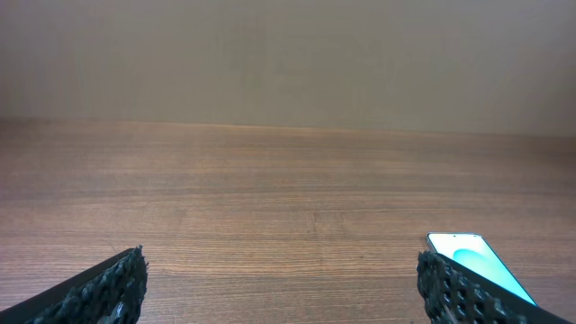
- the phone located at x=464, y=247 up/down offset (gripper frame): 16.8 cm down
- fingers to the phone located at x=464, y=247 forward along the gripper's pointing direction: 19.3 cm
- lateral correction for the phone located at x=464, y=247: right
